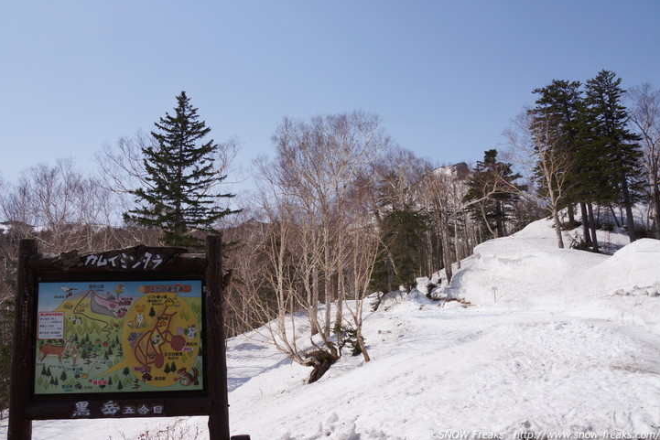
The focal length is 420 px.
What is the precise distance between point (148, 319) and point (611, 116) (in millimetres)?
33010

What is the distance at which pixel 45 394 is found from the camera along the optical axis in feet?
12.7

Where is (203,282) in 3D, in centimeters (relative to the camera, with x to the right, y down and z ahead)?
(-124, 61, 407)

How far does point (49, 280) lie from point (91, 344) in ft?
2.44

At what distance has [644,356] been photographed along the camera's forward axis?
801 centimetres

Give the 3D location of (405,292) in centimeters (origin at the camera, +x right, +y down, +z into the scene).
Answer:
(507, 482, 2769)

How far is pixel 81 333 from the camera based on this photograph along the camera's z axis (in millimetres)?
4002

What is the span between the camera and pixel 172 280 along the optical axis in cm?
406

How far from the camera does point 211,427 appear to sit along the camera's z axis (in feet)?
12.6

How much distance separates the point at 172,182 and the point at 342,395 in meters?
17.8

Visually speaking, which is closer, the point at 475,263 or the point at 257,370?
the point at 257,370

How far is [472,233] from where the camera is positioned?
54.4 m

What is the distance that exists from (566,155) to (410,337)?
20.5 m

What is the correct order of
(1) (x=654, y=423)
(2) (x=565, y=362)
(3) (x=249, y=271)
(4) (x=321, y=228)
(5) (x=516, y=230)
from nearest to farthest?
(1) (x=654, y=423)
(2) (x=565, y=362)
(4) (x=321, y=228)
(3) (x=249, y=271)
(5) (x=516, y=230)

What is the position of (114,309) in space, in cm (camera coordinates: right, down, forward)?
(-208, 87, 401)

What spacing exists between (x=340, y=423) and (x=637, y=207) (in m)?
43.8

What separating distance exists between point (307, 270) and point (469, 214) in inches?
1836

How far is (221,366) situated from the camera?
3.94 metres

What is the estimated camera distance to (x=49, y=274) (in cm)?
402

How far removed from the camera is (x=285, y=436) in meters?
5.67

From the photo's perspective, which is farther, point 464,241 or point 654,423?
point 464,241

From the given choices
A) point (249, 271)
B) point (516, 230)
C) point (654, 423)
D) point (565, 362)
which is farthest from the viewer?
point (516, 230)

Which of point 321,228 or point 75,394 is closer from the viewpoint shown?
point 75,394
